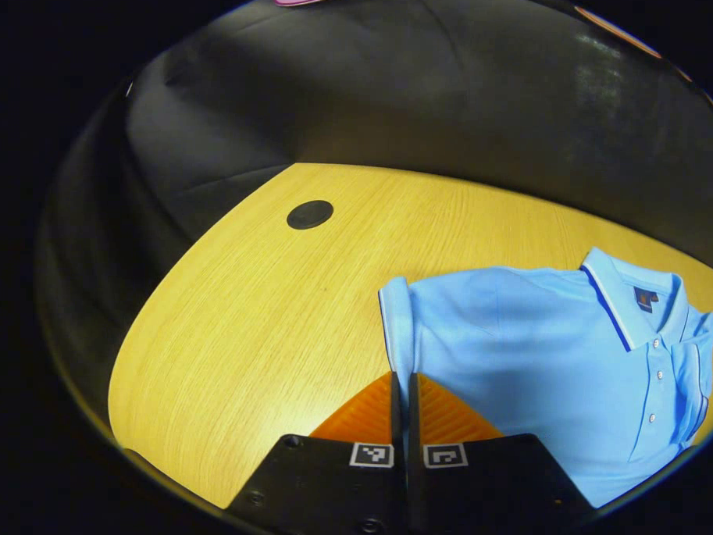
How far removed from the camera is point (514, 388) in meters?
0.117

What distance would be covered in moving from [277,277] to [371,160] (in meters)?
0.214

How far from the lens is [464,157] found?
0.242 metres

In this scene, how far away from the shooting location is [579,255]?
0.167m

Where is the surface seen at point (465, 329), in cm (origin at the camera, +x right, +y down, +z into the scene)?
(7.1, 4.7, 15.0)

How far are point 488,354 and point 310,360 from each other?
119 millimetres

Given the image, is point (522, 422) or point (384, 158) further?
point (384, 158)

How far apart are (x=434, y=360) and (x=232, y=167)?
1.484 feet

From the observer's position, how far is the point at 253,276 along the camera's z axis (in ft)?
0.719

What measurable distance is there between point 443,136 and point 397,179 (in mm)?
84

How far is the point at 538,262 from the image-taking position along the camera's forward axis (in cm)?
17.3

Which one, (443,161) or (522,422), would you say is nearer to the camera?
(522,422)

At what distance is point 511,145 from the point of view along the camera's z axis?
0.197 m

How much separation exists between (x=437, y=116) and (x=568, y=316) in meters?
0.253

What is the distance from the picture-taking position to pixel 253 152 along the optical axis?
352mm

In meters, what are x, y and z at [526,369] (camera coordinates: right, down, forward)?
(0.108, 0.077, 0.122)

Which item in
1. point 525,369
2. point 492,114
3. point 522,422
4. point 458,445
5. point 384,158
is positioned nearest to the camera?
point 458,445

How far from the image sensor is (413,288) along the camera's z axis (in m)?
0.175

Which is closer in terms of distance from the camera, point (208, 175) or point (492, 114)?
point (492, 114)

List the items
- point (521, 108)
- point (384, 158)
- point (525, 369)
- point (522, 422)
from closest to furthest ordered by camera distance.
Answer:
1. point (522, 422)
2. point (525, 369)
3. point (521, 108)
4. point (384, 158)

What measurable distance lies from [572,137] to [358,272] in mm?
264

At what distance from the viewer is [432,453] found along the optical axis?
0.187 ft

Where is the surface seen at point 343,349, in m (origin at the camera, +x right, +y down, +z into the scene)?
(-0.011, 0.061, 0.158)
